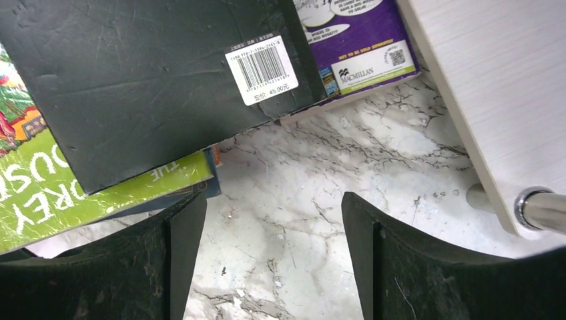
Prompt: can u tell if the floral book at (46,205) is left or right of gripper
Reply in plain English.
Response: Aligning the TCP with the floral book at (46,205) requires a shift to the left.

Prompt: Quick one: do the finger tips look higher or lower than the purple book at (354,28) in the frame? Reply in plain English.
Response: The finger tips are lower in the frame.

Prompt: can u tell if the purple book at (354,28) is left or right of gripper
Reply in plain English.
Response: Aligning the TCP with the purple book at (354,28) requires a shift to the right.

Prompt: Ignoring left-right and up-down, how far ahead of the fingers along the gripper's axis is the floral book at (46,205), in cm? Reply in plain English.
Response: The approach depth from the fingertips to the floral book at (46,205) is about 0.8cm.

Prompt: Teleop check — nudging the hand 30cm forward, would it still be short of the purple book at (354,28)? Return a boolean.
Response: false

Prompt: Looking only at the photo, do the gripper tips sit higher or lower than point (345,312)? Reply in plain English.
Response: In the photo, the gripper tips appear higher than point (345,312).

